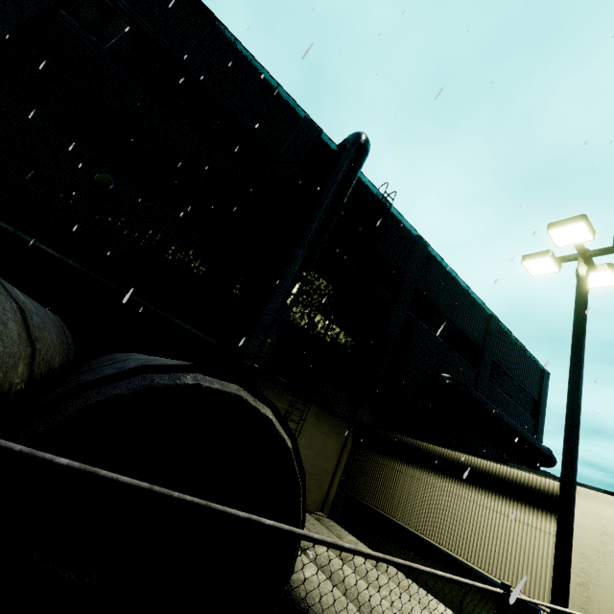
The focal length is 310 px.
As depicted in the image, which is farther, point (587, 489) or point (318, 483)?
point (318, 483)

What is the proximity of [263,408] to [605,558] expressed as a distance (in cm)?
805

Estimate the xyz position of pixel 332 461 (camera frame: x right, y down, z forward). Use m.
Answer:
(0.99, 6.01, 11.91)

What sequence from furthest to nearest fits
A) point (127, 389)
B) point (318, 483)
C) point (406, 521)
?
point (318, 483) → point (406, 521) → point (127, 389)

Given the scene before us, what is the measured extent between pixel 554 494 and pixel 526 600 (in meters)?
4.99

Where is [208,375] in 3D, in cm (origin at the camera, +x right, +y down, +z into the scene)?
(-66, 46, 207)

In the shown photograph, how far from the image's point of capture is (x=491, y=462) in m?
8.25

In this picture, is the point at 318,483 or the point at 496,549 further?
the point at 318,483

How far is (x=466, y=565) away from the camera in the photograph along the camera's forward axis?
24.7 feet

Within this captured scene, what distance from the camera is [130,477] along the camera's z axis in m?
4.79

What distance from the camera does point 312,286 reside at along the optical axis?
40.3 feet

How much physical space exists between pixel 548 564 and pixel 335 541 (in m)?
7.59

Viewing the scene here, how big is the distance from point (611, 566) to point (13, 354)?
9.54 m

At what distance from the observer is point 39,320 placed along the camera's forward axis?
3121 mm

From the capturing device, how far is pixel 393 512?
9.51 meters

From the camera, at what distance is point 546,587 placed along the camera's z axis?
632cm

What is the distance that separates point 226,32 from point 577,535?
17.7 m

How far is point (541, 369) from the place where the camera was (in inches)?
906

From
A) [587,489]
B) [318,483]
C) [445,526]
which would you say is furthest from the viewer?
[318,483]

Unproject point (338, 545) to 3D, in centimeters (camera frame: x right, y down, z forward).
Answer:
(21, 164, 211)

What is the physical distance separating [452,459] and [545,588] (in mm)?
3100

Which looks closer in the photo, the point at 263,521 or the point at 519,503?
the point at 263,521

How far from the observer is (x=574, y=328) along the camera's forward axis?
21.7 feet
